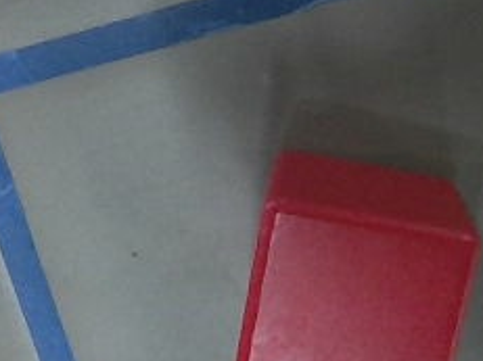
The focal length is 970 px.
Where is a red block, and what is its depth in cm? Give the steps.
Pixel: (366, 247)
Endpoints: (253, 268), (464, 307)
Apparent size = sqrt((464 - 253)**2 + (307 - 268)**2) = 215 px
True size ~ 4.8 cm
Distance = focal length * true size / apparent size = 970 * 4.8 / 215 = 21.7 cm
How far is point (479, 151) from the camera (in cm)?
25.5
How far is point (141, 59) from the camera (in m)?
0.25
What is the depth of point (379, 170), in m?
0.25
